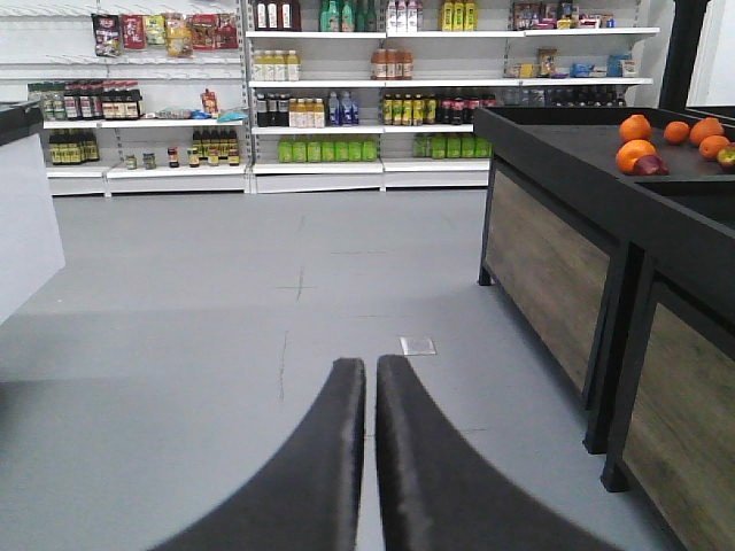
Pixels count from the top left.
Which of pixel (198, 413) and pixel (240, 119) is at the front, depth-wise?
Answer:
pixel (198, 413)
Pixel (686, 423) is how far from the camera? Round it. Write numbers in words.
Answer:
one hundred eight centimetres
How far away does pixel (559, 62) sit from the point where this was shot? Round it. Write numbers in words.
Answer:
four hundred twenty-three centimetres
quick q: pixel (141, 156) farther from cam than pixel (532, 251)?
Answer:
yes
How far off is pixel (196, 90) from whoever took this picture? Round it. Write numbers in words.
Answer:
four hundred eight centimetres
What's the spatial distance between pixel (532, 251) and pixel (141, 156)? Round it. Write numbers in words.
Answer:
three hundred nineteen centimetres
